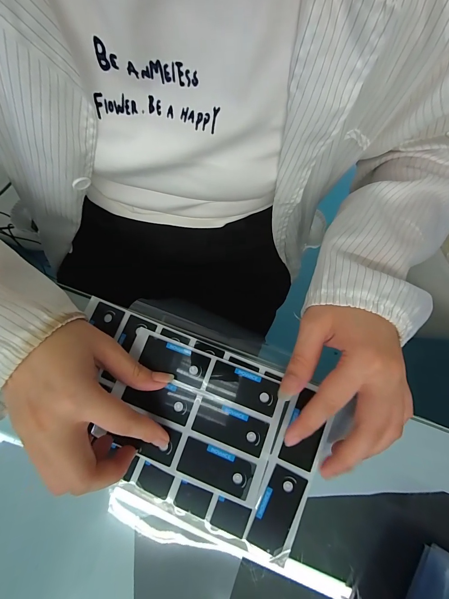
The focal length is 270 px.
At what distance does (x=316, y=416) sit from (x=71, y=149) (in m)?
0.285

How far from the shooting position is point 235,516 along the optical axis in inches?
8.21

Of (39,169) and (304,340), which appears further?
(39,169)

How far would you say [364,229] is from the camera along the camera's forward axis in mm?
223

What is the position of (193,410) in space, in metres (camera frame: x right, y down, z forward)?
(-0.026, 0.094, 0.225)

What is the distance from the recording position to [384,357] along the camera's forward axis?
18.0 centimetres

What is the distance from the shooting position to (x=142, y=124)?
0.213 metres

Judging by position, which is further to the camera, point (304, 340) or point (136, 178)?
point (136, 178)

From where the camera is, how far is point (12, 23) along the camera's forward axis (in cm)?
14.2

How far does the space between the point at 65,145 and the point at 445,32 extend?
26.6 cm

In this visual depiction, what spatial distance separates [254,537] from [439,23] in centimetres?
35.8

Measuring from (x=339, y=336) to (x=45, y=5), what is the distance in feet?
0.877

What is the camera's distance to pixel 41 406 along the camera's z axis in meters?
0.164

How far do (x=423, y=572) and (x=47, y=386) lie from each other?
289 mm

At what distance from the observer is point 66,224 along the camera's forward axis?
32.7 cm

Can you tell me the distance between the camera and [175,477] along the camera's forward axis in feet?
0.710

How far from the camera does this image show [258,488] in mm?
212

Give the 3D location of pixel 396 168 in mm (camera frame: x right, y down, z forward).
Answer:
(171, -130, 264)

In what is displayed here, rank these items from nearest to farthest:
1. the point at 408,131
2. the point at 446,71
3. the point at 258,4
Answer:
the point at 258,4 → the point at 446,71 → the point at 408,131

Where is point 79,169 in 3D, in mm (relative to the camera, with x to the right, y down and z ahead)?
(-130, -117, 240)

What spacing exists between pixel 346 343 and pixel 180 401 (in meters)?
0.141

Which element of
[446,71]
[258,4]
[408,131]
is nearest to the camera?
[258,4]

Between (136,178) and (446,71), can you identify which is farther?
(136,178)
